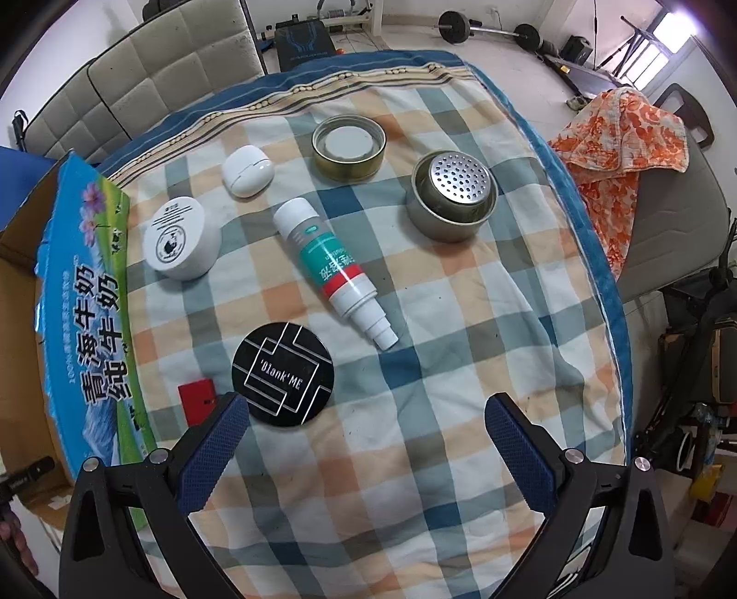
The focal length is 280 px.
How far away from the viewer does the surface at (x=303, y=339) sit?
Approximately 7.8 inches.
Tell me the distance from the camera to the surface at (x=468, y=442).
Maybe 7.9 inches.
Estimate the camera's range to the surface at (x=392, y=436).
7.9 inches.
